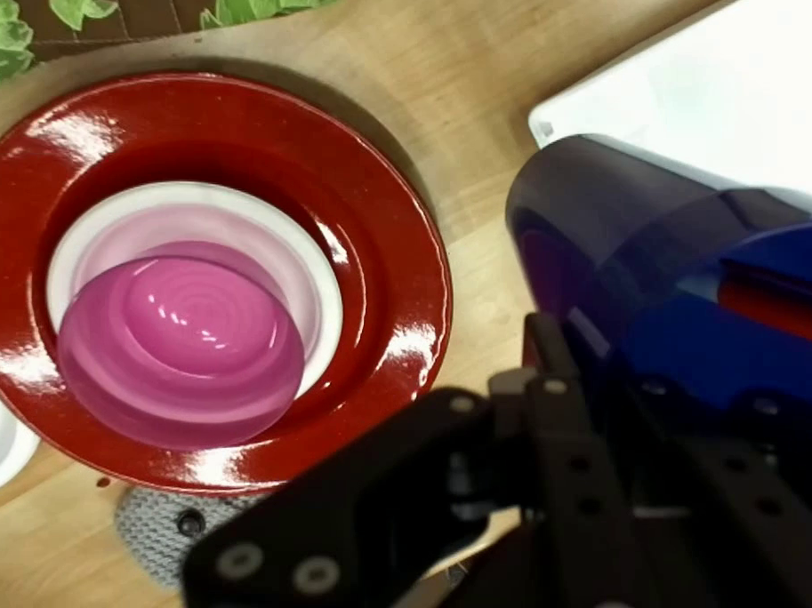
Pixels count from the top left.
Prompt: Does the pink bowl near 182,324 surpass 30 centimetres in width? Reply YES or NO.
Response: NO

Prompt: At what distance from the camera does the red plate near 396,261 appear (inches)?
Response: 14.1

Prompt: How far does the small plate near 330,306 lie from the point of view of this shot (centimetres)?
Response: 36.3

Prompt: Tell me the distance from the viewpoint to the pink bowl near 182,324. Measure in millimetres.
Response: 370

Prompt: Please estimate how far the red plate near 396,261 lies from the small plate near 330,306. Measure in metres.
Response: 0.045

